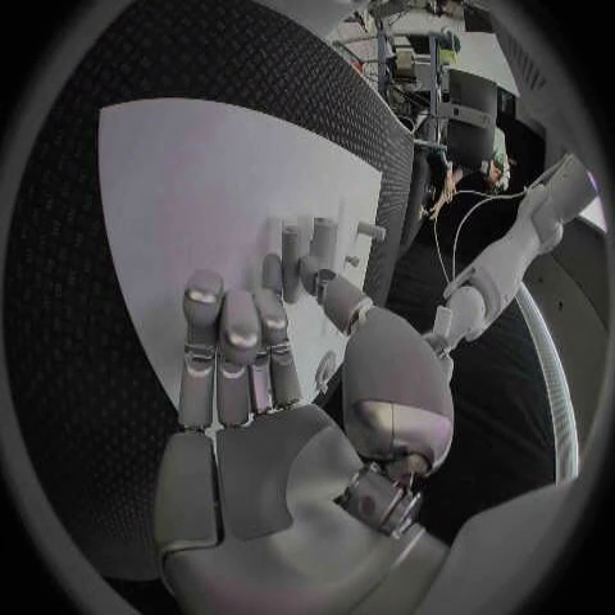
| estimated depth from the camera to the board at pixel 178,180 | 8 centimetres |
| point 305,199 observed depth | 16 centimetres |
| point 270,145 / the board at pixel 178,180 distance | 7 centimetres |
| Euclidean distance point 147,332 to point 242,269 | 8 centimetres |
